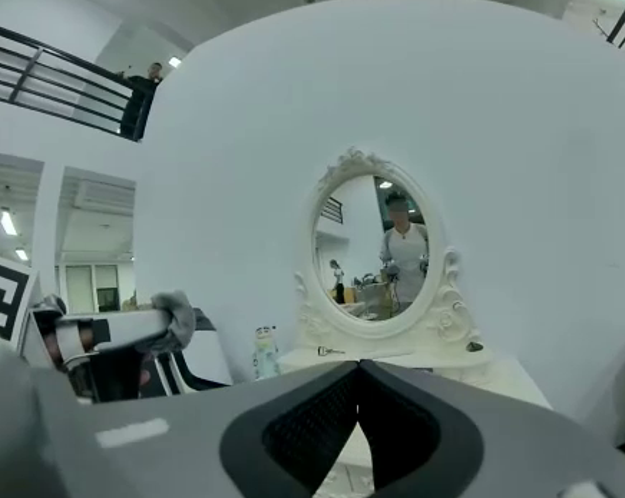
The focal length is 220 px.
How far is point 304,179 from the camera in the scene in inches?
35.17

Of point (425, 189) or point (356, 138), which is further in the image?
point (356, 138)

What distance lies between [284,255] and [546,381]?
1.14 meters

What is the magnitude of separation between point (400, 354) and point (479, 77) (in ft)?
3.62

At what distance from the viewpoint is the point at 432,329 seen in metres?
0.62

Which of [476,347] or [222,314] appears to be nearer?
[476,347]

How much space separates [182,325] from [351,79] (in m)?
1.08

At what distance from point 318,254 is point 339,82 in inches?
30.83

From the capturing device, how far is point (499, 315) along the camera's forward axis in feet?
1.70

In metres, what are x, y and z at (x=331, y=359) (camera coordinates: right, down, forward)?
(0.056, 0.390, 0.709)

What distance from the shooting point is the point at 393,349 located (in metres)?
0.66

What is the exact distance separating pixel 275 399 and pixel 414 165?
0.80 metres

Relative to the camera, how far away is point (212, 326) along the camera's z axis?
95.4 centimetres

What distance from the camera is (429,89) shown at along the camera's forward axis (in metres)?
0.67

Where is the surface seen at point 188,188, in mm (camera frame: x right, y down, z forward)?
(-792, -381, 1328)

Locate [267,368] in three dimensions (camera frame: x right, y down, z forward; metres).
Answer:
(-0.195, 0.470, 0.810)

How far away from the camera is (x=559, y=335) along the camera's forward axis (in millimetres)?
398

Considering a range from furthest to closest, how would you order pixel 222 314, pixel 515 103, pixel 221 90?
1. pixel 221 90
2. pixel 222 314
3. pixel 515 103

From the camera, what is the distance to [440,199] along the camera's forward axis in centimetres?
63.4

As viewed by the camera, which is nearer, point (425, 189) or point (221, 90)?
point (425, 189)

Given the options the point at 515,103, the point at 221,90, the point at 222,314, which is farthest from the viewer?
the point at 221,90

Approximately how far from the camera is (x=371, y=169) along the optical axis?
2.474ft

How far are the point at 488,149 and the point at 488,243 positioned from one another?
1.111ft
